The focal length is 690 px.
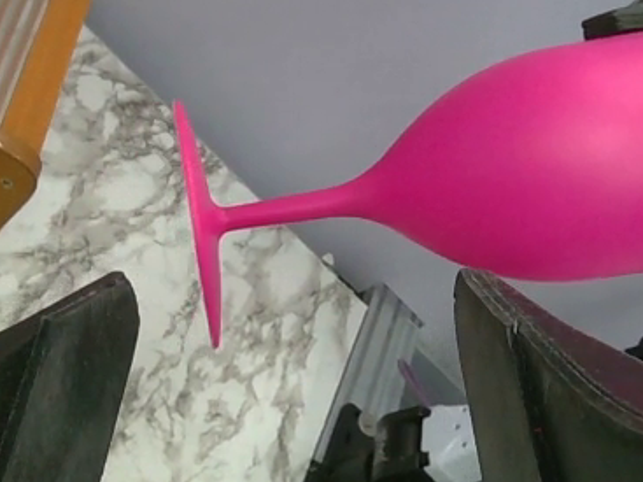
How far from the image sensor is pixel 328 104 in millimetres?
819

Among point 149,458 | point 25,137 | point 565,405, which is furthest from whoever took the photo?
point 149,458

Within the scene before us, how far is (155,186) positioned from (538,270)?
0.605 m

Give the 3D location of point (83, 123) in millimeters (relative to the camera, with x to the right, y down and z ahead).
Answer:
(-255, -126, 729)

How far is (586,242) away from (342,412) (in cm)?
62.0

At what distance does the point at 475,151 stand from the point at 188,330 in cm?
55.1

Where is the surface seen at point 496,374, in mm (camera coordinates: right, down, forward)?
(29, 22, 116)

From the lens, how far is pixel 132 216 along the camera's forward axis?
0.721 meters

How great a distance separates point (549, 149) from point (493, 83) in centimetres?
2.8

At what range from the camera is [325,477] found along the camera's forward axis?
2.376ft

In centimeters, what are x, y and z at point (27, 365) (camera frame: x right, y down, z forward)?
(-4.1, 1.7, 9.6)

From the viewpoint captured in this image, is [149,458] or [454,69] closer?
[149,458]

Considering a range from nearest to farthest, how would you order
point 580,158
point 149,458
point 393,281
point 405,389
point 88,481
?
1. point 88,481
2. point 580,158
3. point 149,458
4. point 405,389
5. point 393,281

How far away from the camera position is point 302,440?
29.32 inches

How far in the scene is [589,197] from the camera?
0.642 feet

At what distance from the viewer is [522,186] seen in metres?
0.196

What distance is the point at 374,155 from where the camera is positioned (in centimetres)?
84.4

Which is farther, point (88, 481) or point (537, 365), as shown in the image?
point (88, 481)

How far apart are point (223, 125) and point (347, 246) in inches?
9.10

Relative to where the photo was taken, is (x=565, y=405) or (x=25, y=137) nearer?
(x=565, y=405)

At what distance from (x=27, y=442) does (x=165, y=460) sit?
1.849ft

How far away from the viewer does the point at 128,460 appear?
60.1cm

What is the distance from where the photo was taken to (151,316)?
68.3 centimetres
